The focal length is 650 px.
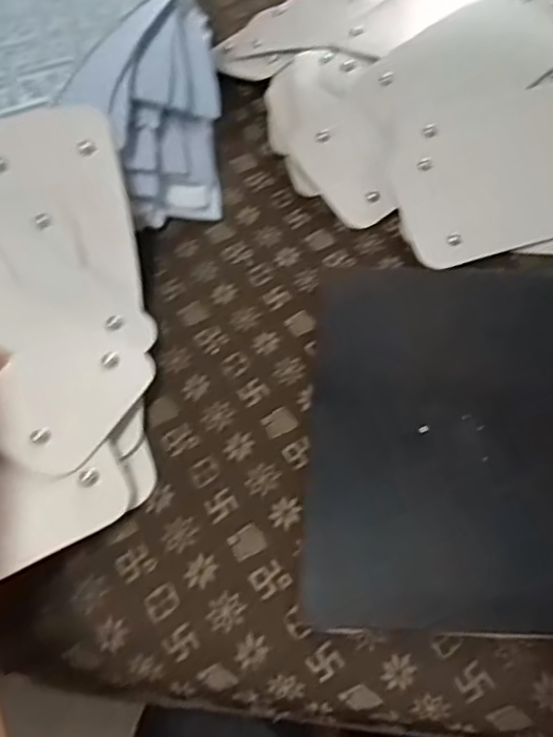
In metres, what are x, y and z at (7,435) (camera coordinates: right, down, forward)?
(-0.183, 0.046, 0.473)

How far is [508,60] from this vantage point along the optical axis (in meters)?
0.621

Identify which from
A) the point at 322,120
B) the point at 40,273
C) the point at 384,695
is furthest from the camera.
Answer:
the point at 322,120

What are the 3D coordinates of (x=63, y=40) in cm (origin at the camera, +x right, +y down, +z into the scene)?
(-17.7, -27.6, 56.2)

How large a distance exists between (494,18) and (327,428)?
481 millimetres

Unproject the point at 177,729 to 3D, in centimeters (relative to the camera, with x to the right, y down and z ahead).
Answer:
(-7.9, 29.5, 55.6)

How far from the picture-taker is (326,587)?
444 millimetres

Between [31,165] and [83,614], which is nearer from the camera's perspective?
[83,614]

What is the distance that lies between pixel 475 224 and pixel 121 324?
31.3 cm

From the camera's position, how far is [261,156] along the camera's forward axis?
0.653 meters

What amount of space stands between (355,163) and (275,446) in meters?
0.282

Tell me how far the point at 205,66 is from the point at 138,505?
39.8 centimetres

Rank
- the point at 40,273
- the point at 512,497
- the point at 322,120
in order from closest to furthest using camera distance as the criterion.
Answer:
the point at 512,497
the point at 40,273
the point at 322,120

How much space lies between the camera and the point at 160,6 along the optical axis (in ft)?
1.920

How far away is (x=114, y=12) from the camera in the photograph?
0.573 m

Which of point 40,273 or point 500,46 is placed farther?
point 500,46

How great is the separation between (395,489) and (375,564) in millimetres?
55

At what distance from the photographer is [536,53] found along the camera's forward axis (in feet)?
2.057

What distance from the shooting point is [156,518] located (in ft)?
1.571

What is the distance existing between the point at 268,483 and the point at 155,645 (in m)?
0.128

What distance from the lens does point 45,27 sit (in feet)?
1.851

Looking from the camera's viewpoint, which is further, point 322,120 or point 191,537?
point 322,120

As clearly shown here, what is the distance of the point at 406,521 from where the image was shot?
18.30 inches
